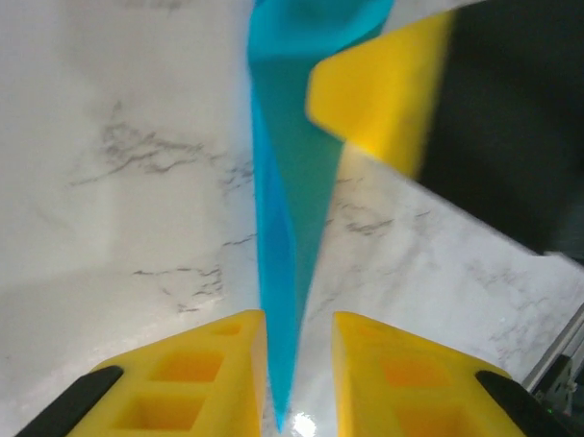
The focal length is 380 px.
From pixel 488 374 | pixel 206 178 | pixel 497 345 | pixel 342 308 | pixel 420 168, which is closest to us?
pixel 488 374

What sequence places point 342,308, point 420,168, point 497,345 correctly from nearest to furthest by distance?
1. point 420,168
2. point 342,308
3. point 497,345

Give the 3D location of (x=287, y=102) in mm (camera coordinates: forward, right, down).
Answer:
(123, -2, -38)

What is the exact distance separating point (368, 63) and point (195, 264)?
75 millimetres

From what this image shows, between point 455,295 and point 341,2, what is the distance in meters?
0.18

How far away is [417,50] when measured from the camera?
7.8cm

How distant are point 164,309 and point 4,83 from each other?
0.224ft

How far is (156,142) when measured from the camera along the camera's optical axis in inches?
4.01

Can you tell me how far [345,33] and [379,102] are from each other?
0.191 ft

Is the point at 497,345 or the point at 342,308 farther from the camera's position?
the point at 497,345

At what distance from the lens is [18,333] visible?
8.9cm

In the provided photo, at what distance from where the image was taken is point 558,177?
0.254 feet

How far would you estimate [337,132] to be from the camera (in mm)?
98

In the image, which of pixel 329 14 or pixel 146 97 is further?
pixel 329 14

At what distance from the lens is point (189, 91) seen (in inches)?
4.14

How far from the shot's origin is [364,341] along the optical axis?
7.3cm

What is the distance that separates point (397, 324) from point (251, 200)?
0.11m

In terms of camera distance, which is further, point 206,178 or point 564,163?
point 206,178

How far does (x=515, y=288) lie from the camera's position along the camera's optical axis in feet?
0.96

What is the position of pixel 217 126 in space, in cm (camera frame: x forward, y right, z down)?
(11.2, -2.2, -2.8)

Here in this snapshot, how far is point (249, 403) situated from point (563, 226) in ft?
0.25

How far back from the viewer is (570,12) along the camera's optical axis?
0.07 m

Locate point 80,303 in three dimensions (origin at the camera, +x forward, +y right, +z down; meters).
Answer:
(0.096, -0.054, 0.022)
